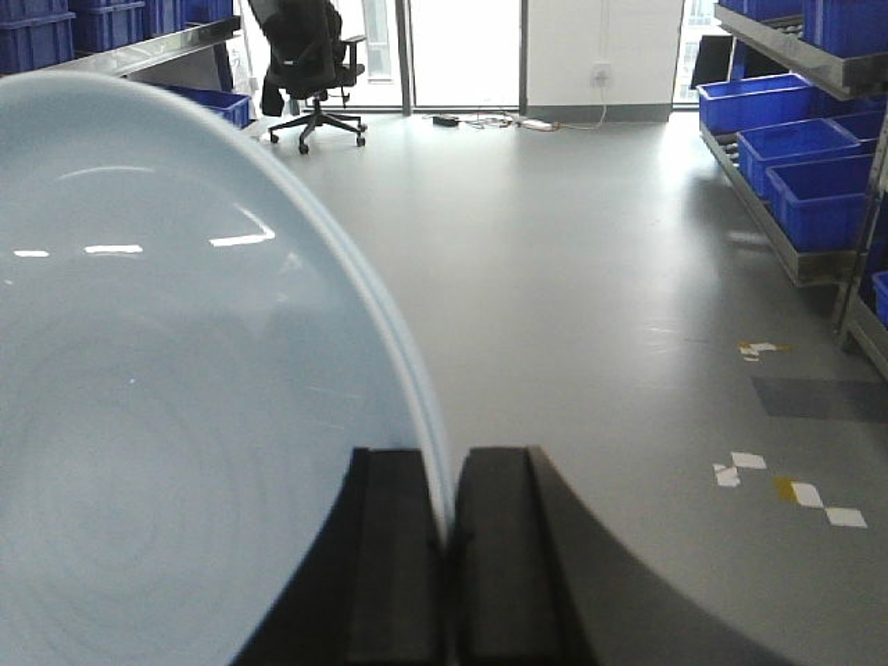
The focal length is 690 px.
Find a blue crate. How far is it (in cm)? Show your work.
Location: (812, 139)
Endpoints: (741, 171), (835, 125)
Size in pixels = √((835 − 741)² + (171 − 125)²) = 105 px
Actual size ≈ 39.0 cm
Distance = focal length × actual size ÷ size in pixels = 690 × 39.0 ÷ 105 = 256.3 cm
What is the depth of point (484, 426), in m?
1.705
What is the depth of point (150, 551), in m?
0.151
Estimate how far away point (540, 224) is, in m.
2.910
